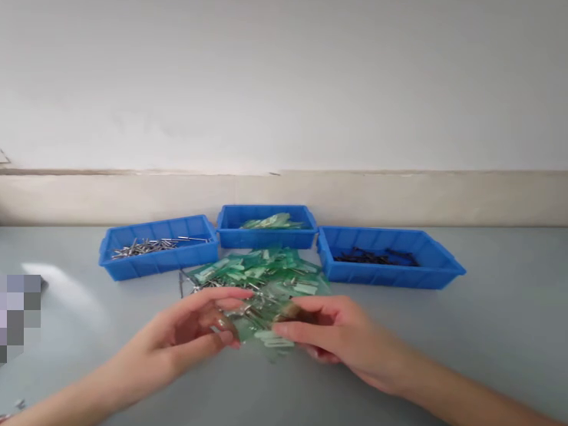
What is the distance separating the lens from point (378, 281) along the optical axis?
31.6cm

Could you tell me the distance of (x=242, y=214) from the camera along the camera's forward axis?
0.416 metres

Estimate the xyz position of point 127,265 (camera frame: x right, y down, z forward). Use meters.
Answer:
(-0.194, 0.086, 0.260)

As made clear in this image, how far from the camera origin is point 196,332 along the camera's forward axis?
0.652 ft

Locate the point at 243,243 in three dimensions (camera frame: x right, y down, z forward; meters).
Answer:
(-0.064, 0.062, 0.354)

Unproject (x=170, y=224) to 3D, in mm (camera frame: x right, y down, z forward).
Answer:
(-178, 23, 344)

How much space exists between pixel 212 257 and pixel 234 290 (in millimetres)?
131

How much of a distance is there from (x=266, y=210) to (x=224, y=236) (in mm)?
103

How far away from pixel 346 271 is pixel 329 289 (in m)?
0.035

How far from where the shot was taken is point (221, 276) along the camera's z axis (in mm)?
296

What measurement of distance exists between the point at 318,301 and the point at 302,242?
154 mm

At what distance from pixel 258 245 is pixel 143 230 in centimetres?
17.8

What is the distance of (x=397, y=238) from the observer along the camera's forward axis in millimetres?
378

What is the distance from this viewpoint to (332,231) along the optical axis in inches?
14.40

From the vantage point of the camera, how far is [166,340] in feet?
0.509

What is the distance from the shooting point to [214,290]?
190mm

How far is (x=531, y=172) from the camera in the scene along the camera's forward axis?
1.565ft
